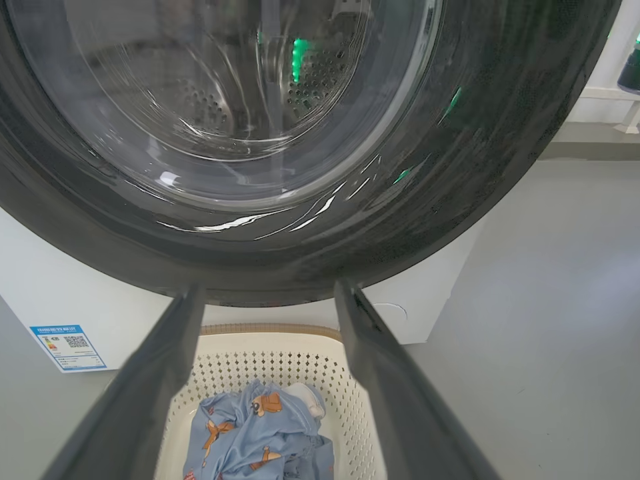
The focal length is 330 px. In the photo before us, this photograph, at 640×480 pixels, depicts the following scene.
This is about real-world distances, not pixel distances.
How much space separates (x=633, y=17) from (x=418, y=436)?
5.644 feet

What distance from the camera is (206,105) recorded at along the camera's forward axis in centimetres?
30.8

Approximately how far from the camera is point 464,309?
67.1 cm

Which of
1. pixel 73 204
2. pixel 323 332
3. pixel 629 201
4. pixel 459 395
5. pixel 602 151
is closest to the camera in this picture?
pixel 73 204

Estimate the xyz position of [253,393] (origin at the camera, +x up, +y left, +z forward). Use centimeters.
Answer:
(-19.4, 8.3, 41.2)

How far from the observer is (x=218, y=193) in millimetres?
330

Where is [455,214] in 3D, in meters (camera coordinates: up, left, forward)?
(0.024, -0.128, 0.332)

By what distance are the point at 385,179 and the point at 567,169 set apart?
127.0 centimetres

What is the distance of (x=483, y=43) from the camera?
24.9cm

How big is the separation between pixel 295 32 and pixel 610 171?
4.700 feet

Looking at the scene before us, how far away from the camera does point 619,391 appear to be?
0.559m

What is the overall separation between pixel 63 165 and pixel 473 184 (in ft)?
1.186

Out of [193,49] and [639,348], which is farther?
[639,348]

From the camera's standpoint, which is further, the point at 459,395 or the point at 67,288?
the point at 459,395

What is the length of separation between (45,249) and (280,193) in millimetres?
254

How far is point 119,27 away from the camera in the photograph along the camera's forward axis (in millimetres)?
247

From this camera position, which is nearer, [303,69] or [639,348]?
[303,69]

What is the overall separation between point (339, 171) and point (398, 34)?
12.5cm

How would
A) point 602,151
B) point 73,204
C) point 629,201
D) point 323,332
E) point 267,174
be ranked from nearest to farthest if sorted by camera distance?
point 73,204
point 267,174
point 323,332
point 629,201
point 602,151

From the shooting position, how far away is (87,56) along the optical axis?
24.8cm

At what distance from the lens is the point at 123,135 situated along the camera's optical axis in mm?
289

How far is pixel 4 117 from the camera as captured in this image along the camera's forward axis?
220 millimetres

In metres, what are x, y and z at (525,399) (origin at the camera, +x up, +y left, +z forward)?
(-0.242, -0.310, 0.535)
